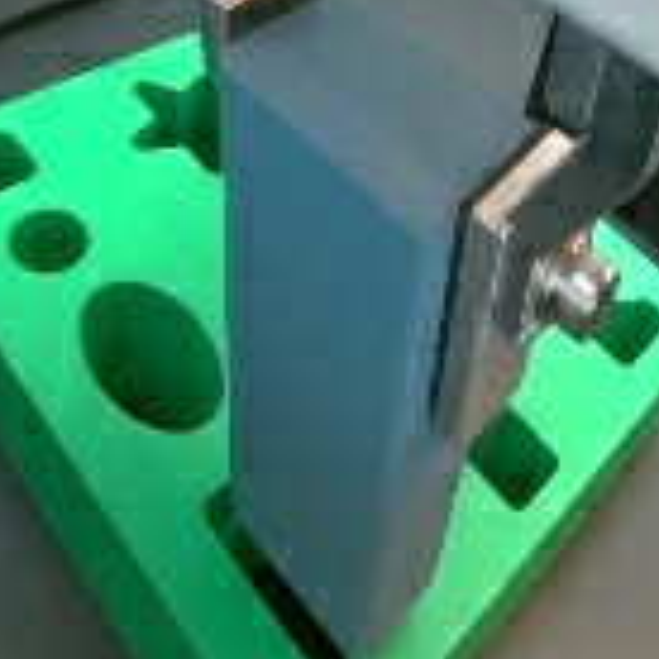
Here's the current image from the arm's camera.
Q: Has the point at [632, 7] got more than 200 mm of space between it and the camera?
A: No.
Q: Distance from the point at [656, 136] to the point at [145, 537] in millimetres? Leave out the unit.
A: 152
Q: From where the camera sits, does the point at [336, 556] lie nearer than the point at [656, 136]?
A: No.
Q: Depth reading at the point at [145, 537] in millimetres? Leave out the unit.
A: 200
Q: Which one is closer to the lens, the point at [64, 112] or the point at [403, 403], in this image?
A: point at [403, 403]
